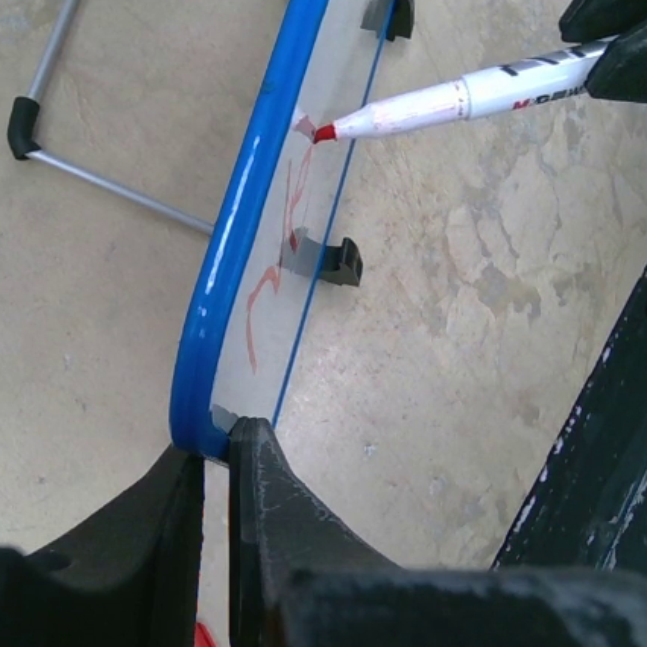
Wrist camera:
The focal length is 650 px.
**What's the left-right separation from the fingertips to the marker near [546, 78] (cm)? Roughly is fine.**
7cm to the right

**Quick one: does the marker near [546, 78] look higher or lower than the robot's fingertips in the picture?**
higher

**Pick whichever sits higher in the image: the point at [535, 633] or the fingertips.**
the fingertips

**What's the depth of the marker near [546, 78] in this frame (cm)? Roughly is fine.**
14cm

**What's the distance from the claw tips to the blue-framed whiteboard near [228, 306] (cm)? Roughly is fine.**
7cm

